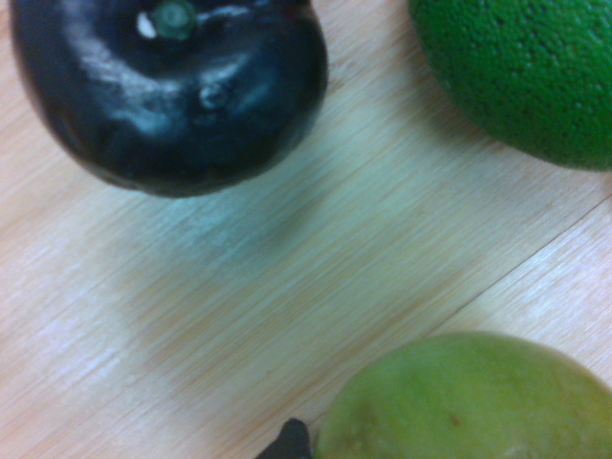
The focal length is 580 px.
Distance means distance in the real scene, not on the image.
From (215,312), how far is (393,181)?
0.05m

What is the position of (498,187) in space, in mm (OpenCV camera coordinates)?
(48, -9, 145)

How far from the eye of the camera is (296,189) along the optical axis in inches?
5.43

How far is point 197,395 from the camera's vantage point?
0.14m

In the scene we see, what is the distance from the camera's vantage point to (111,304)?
0.14m

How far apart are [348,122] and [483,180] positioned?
37mm

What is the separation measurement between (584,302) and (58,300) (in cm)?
13.0

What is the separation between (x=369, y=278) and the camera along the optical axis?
0.14 meters

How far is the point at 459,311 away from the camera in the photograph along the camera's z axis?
14.6 cm

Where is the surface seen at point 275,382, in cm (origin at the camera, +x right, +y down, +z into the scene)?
(-0.8, 3.9, 14.4)

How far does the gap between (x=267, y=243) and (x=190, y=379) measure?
0.04 m

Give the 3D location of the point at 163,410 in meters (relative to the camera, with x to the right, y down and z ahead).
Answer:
(-0.035, 0.045, 0.141)

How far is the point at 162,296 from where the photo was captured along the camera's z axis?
0.14 meters

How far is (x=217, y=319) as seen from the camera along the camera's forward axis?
139mm

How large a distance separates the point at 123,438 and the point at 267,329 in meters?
0.04

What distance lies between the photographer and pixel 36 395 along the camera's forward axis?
0.14 m

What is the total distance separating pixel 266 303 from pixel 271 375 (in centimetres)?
1.8

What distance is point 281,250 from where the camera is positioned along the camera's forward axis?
0.14 metres
